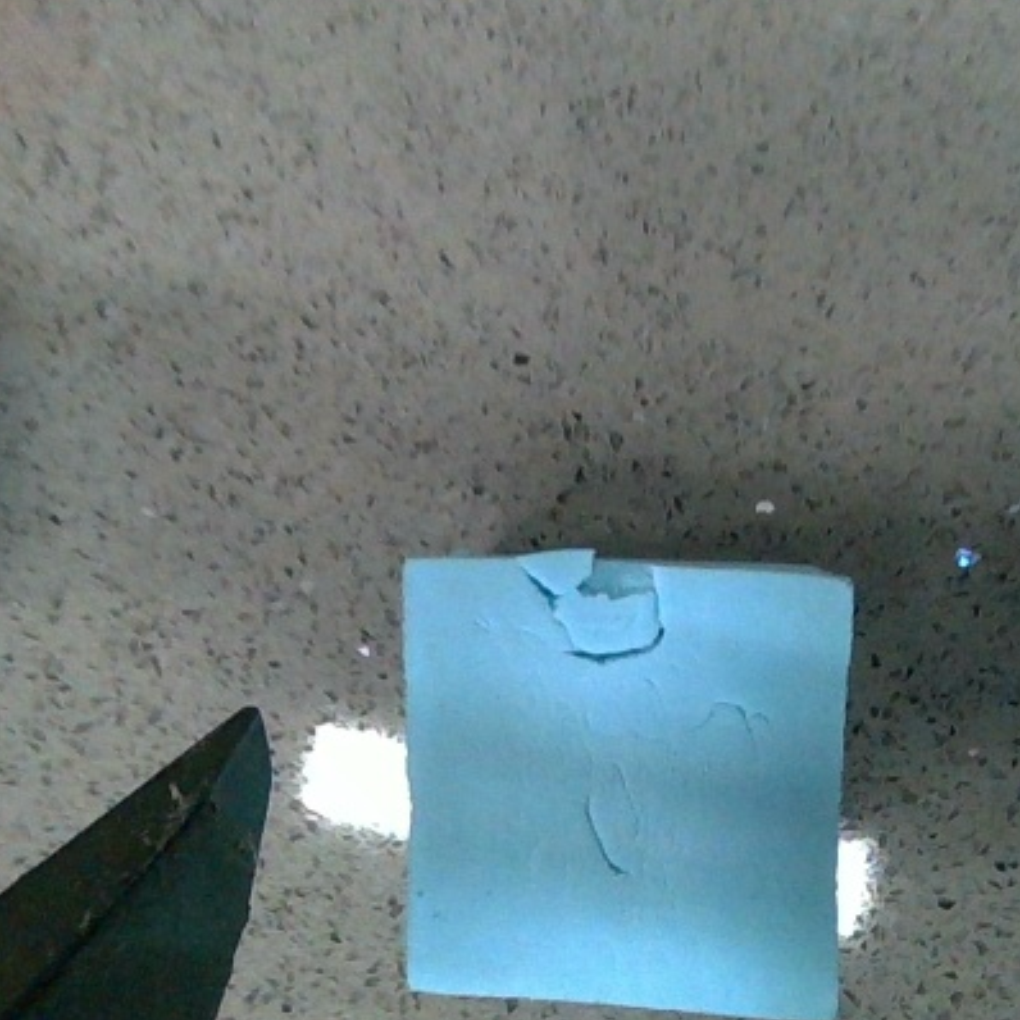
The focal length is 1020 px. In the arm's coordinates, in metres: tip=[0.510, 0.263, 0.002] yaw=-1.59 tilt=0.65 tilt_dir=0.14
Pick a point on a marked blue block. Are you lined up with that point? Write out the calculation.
Marked blue block: at (624, 726)
Spot straight below the gripper: (670, 710)
Offset right in the picture ≈ -0.006 m
Offset up in the picture ≈ -0.002 m
Picture right, in the arm's axes = (cos(yaw), sin(yaw)) = (cos(-1.59), sin(-1.59)) = (-0.019, -1.000)
Picture up, in the arm's axes = (-sin(yaw), cos(yaw)) = (1.000, -0.019)
Move = offset right × picture right + offset up × picture up = -0.006 × (-0.019, -1.000) + (-0.002) × (1.000, -0.019) = (-0.002, 0.006) m
Goal = tip + move = (0.510, 0.263) + (-0.002, 0.006) = (0.508, 0.269) m
Distance to move = √((-0.002)² + 0.006²) = 0.006 m
Lined up (within 0.02 m)? 0.006 < 0.02, so yes
